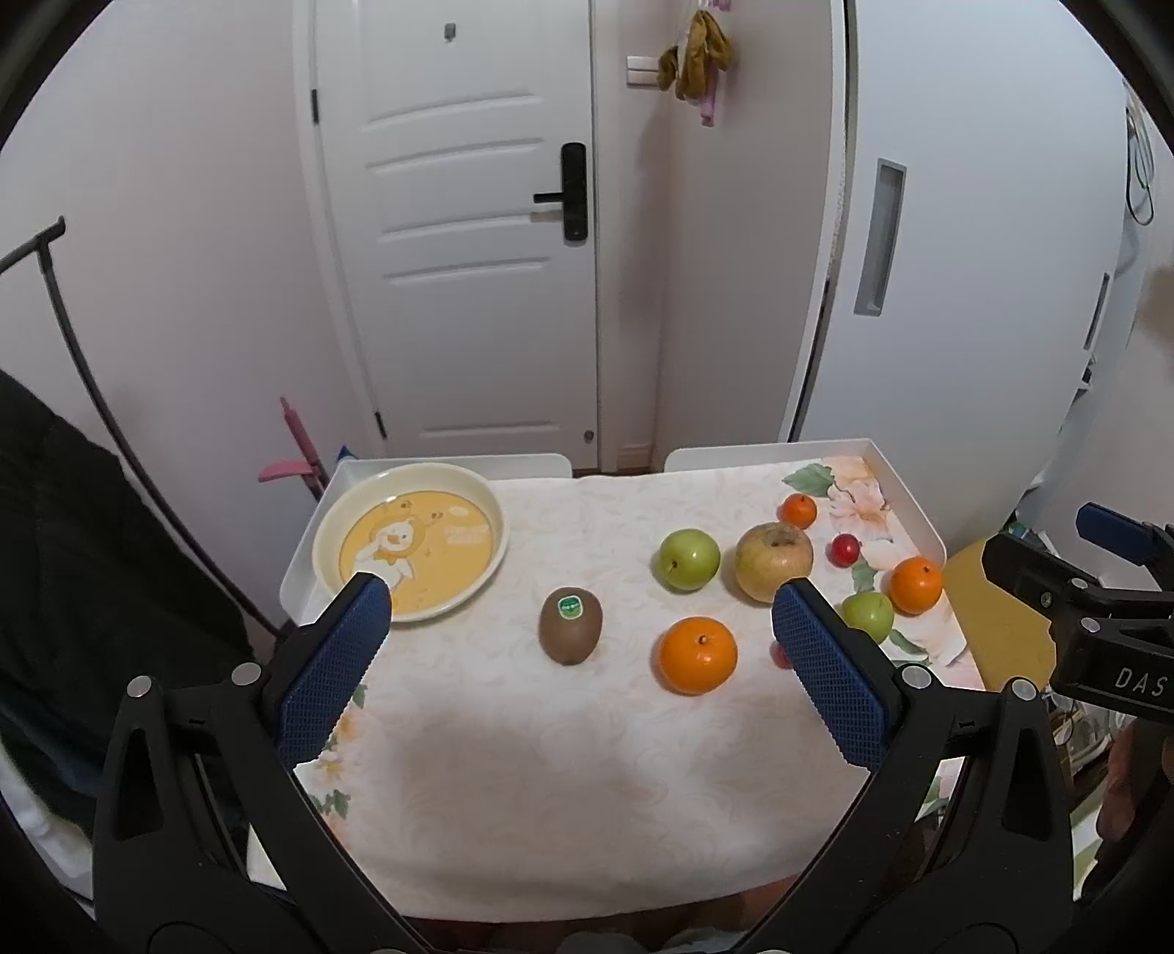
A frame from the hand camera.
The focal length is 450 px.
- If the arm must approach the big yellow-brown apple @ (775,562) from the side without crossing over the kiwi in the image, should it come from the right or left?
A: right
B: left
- A
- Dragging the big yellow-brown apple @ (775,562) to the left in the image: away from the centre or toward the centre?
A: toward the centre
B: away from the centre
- A
